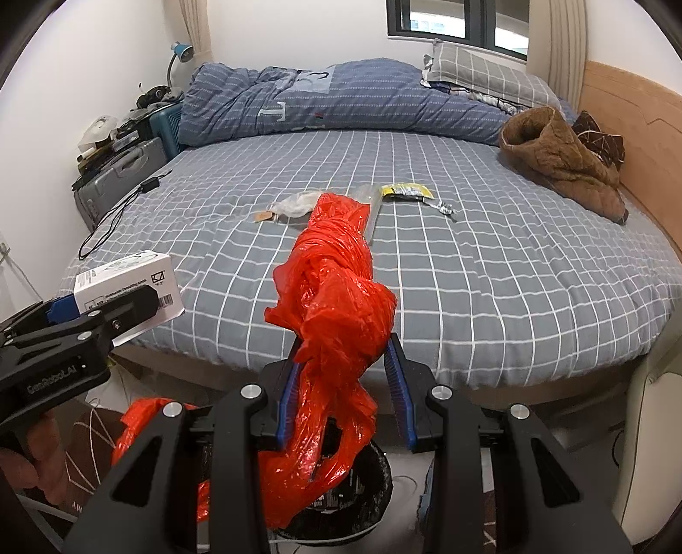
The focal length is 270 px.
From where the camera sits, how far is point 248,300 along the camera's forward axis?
0.350m

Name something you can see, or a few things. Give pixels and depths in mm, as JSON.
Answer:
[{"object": "crumpled red plastic bag", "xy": [337, 298], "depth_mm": 95}]

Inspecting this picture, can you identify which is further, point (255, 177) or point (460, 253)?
point (255, 177)

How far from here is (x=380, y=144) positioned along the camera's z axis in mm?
823

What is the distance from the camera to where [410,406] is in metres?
0.071

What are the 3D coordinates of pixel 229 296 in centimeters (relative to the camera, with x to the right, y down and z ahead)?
(-15.8, 2.7, 35.4)

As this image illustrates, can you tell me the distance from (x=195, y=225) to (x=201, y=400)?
59.9 centimetres

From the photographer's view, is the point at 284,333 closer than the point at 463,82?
Yes

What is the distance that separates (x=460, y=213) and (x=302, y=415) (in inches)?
19.49

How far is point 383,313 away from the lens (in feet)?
0.329

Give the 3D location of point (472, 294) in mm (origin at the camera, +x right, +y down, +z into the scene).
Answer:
(179, 23, 330)

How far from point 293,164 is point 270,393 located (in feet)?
2.390

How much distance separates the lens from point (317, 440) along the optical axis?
8.2 cm

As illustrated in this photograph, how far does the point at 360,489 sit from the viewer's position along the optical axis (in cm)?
48.1

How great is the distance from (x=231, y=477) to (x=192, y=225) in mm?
560

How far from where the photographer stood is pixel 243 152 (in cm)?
86.0

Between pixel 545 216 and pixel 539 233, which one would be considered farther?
pixel 545 216

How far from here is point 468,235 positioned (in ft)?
1.394
